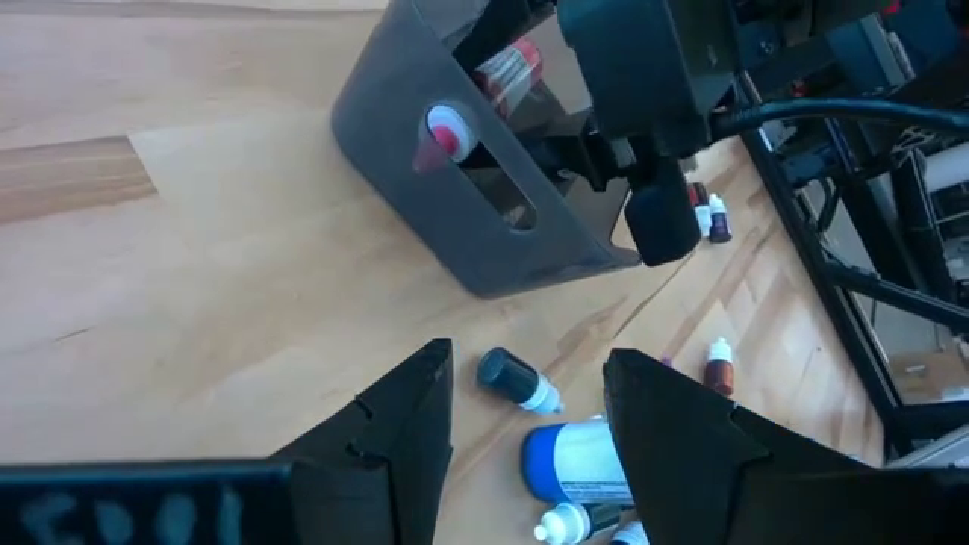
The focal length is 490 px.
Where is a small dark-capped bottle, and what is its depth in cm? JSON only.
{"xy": [515, 377], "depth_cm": 22.4}
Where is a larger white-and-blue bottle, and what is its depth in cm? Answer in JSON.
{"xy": [583, 464], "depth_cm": 20.4}
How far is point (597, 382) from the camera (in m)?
0.29
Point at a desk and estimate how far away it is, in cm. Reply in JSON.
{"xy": [180, 273], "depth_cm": 16.2}
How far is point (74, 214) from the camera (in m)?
0.15
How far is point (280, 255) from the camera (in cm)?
18.7
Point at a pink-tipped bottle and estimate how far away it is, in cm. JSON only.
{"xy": [444, 135], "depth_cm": 17.8}
